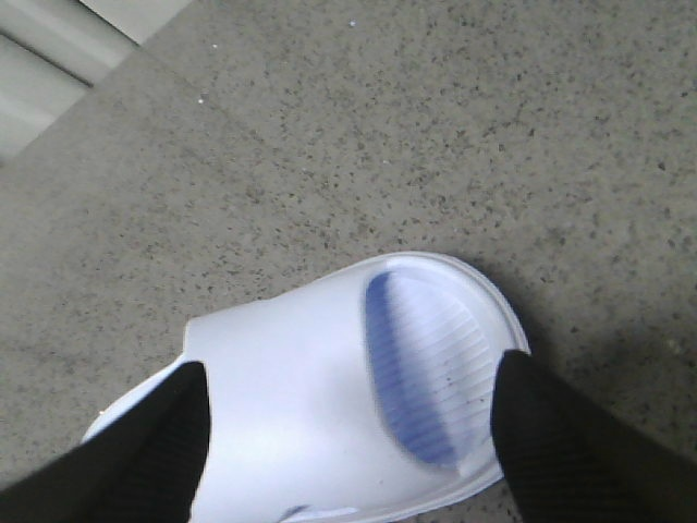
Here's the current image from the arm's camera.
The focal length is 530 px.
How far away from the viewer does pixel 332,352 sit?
Roughly 19 cm.
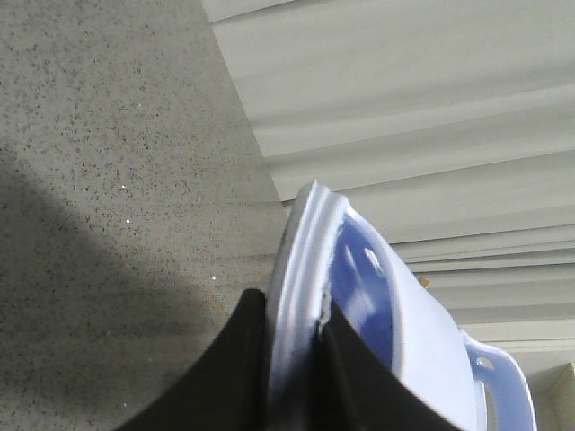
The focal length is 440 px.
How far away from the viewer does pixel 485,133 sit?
Roughly 72 cm.
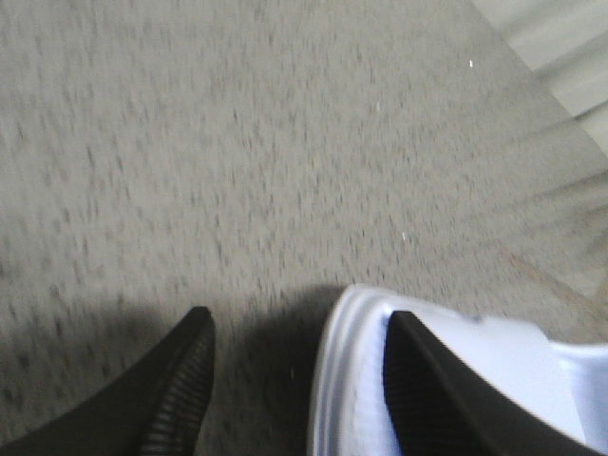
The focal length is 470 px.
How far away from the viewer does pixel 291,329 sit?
Roughly 18 cm.
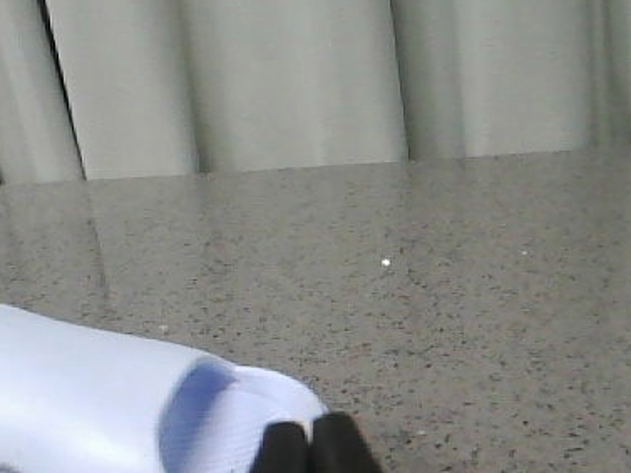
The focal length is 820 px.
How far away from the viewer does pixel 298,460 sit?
Roughly 10 cm.
